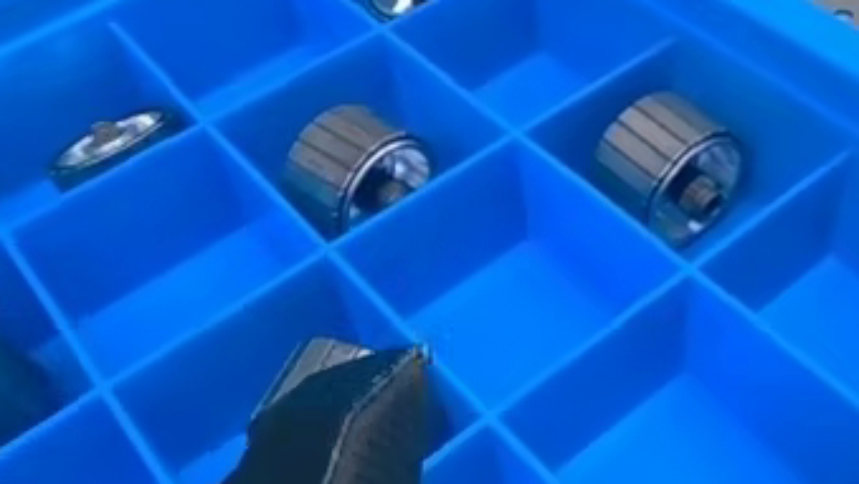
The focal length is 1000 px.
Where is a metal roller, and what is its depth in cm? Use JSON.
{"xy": [667, 163], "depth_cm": 22.7}
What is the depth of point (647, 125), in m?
0.233
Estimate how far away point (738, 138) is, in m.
0.244
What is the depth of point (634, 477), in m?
0.207
